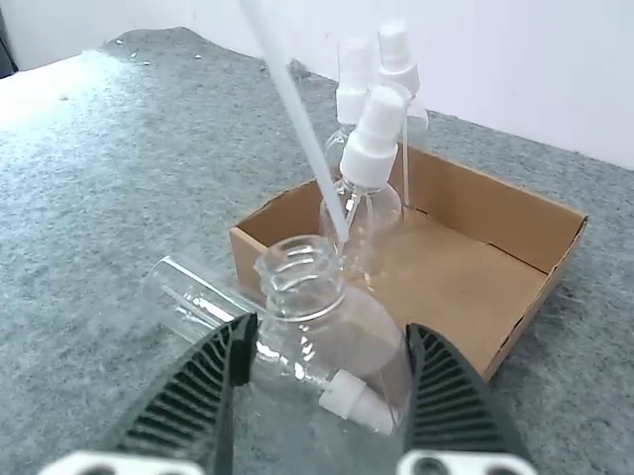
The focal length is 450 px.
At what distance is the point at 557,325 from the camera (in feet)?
0.900

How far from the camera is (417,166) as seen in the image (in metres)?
0.327

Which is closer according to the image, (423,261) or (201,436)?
(201,436)

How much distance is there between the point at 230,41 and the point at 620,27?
46.2cm

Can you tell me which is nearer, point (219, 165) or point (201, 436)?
point (201, 436)

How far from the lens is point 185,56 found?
0.596 metres

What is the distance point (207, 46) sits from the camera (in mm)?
630

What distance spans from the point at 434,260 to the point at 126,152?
0.300m

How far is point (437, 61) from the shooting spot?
0.462 m

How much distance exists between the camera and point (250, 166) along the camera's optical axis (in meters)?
0.406

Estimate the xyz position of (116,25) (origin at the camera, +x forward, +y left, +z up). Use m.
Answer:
(0.742, 0.348, 0.353)

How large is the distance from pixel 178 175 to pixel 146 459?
346mm

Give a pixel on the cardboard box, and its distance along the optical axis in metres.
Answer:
(475,257), 0.312 metres

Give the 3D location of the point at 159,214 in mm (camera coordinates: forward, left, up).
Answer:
(354, 132, 19)

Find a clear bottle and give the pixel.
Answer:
(307, 298)

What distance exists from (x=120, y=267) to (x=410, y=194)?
0.217m

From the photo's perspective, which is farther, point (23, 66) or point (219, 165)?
point (23, 66)

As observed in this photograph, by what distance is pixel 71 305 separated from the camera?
28.6cm

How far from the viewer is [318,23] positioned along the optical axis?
20.56 inches
